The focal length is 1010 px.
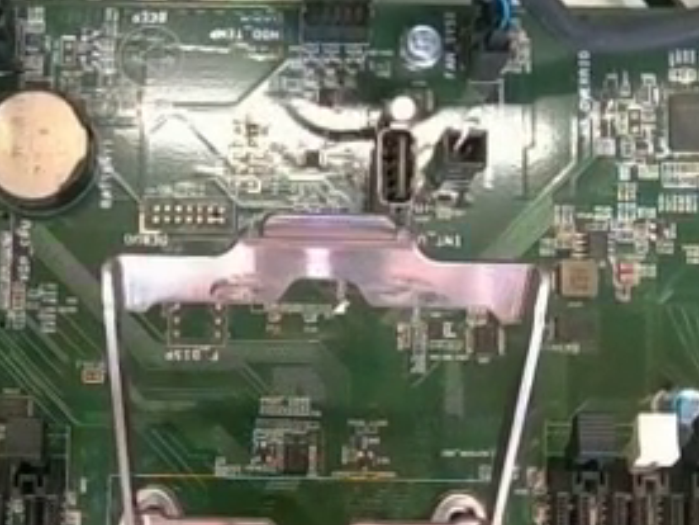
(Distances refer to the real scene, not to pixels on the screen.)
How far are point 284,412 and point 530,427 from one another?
45mm

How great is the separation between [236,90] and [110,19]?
2.8 cm

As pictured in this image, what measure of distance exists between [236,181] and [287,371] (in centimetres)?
3.6

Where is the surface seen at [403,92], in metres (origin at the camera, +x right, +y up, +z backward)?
(0.010, 0.031, -0.195)

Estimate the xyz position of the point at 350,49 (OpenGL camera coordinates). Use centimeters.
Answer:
(0.0, 3.9, -19.6)

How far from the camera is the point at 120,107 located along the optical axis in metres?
0.190

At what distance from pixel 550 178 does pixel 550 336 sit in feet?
0.096

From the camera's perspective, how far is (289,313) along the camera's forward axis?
185 millimetres

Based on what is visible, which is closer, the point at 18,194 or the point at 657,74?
the point at 18,194

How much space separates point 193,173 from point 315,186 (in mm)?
23

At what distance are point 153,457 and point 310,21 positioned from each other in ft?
0.278

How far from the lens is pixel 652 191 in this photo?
19.5 cm

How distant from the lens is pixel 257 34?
195 millimetres

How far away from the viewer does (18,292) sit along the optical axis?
181 millimetres

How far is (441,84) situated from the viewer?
0.642 feet

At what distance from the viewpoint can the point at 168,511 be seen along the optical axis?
17.4cm

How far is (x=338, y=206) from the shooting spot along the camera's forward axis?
0.621ft

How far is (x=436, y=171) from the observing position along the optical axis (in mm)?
188

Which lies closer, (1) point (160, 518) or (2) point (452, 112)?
(1) point (160, 518)

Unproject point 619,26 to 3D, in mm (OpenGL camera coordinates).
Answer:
(47, 40, -187)
